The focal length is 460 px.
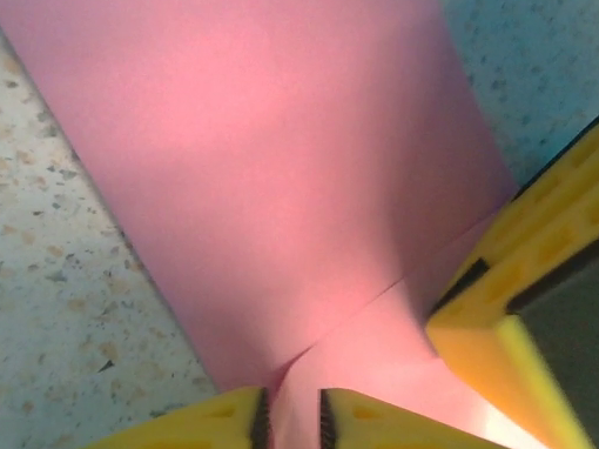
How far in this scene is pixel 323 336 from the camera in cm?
10.7

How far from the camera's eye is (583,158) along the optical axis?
0.330 feet

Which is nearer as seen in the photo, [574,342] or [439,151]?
[574,342]

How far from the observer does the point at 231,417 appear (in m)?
0.074

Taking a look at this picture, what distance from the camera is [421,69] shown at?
0.121 meters

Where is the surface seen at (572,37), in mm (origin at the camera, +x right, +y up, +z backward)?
(81, 55, -139)

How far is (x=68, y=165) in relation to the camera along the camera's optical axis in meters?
0.093

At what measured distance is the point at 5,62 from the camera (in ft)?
0.297

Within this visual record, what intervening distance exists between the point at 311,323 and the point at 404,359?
0.026 m

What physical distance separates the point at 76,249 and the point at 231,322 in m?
0.036

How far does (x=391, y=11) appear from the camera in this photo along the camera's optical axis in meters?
0.120

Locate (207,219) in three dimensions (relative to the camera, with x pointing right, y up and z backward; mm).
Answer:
(-20, 1, -100)

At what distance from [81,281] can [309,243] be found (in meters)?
0.050

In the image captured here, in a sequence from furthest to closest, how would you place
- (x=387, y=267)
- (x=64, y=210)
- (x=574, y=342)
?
1. (x=387, y=267)
2. (x=64, y=210)
3. (x=574, y=342)

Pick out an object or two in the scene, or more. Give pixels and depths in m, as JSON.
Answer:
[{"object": "paper", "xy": [264, 161], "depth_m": 0.106}]

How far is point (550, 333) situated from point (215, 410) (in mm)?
56

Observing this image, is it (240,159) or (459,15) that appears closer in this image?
(240,159)

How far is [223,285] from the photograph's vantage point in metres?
0.100
